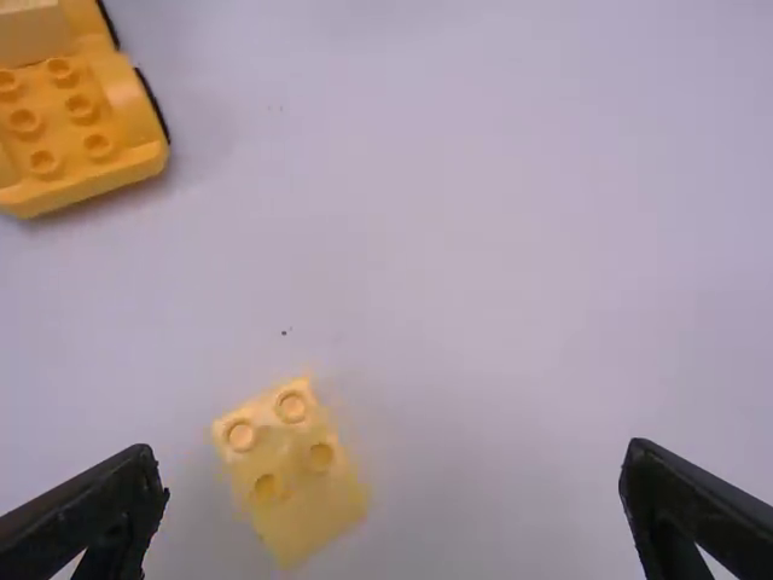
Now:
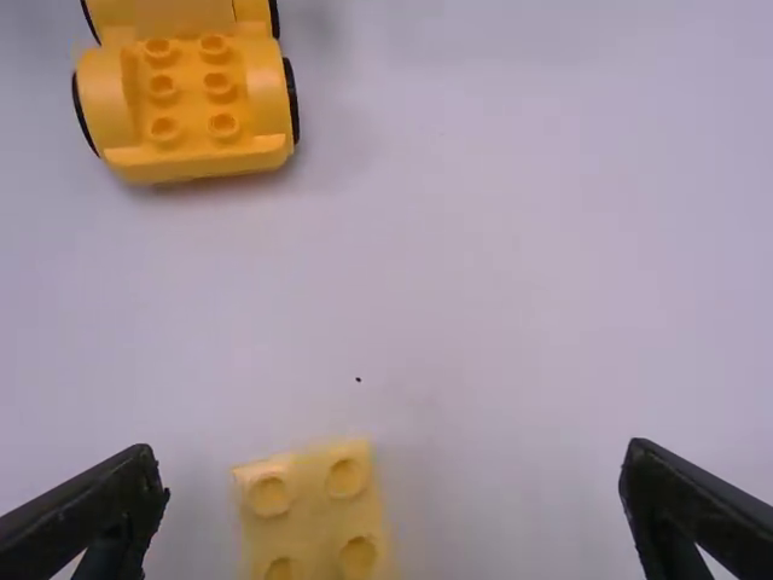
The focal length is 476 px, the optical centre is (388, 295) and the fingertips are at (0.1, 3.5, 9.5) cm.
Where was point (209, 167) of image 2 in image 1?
[96, 186]
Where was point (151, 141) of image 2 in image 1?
[33, 176]
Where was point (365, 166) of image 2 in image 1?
[235, 149]
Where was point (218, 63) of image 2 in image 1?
[71, 86]
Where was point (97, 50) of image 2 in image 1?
out of view
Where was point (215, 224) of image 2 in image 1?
[116, 234]
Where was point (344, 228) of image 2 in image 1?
[234, 210]
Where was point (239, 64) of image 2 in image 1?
[93, 83]
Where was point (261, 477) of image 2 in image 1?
[229, 424]
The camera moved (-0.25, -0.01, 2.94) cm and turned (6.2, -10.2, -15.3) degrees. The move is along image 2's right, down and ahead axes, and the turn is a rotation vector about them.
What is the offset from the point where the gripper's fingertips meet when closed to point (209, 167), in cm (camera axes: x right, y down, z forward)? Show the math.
Match in image 1: (96, 186)
Lens distortion: small, but there's too little parallax to triangulate reliably
Depth by eye: about 14.0 cm
Right of the camera = (x - centre x) * depth / focal length = (209 - 388) * 14.0 / 476 = -5.3 cm
Down from the camera = (y - centre y) * depth / focal length = (167 - 295) * 14.0 / 476 = -3.8 cm
Offset = (right, down, depth) - fingertips = (-5.3, -3.8, 14.0) - (0.1, 3.5, 9.5) = (-5.4, -7.3, 4.5) cm
Would closing now pinch that exact spot? no
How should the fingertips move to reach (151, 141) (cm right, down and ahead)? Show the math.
Match in image 1: (33, 176)
Lens distortion: small
Without the rotation = (33, 176) rotated by (-6.2, 10.2, 15.3) degrees = (188, 170)
Parallax in x = 188 - 151 = 37 px
Pixels from centre = 188 - 388 = -200 px
Depth = (focal length * move right - pixels from centre * move ahead) / parallax = (476 * (-0.25) - (-200) * 2.94) / 37 = (-119 - (-588)) / 37 = 469 / 37 = 12.7 cm
Right of the camera = (x - centre x) * depth / focal length = (151 - 388) * 12.7 / 476 = -6.3 cm
Down from the camera = (y - centre y) * depth / focal length = (141 - 295) * 12.7 / 476 = -4.1 cm
Offset = (right, down, depth) - fingertips = (-6.3, -4.1, 12.7) - (0.1, 3.5, 9.5) = (-6.4, -7.6, 3.2) cm
Would closing now pinch that exact spot? no
